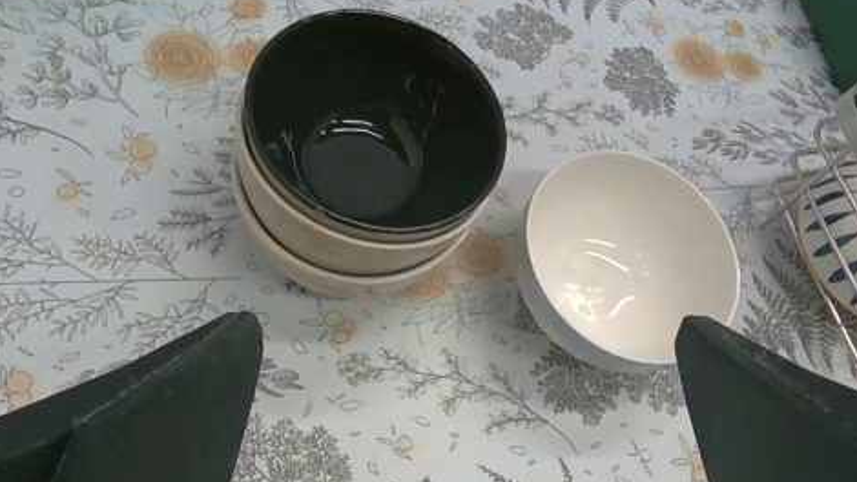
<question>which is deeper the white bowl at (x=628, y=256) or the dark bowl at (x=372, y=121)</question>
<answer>The white bowl.</answer>
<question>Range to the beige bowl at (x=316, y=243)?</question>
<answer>28.9 centimetres.</answer>
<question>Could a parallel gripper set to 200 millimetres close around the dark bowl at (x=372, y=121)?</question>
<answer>Yes.</answer>
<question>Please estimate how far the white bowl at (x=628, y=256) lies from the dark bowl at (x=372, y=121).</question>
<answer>15.9 centimetres.</answer>
